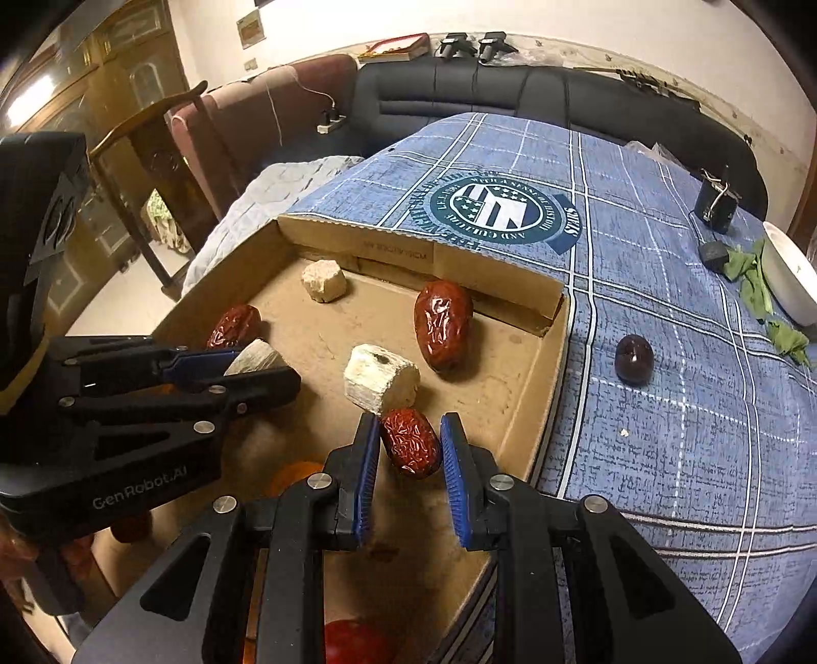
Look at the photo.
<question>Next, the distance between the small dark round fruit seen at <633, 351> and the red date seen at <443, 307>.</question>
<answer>About 0.104 m.</answer>
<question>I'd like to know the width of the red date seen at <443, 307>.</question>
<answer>About 0.027 m.</answer>
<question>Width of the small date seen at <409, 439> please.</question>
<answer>About 0.019 m.</answer>
